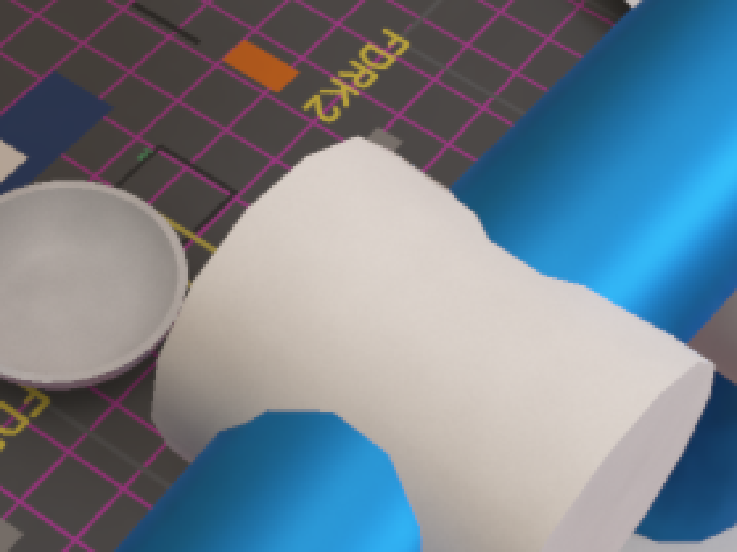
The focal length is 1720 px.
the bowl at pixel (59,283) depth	23 inches
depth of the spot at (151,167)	25 inches
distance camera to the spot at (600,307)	12 inches
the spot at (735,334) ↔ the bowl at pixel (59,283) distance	11 inches
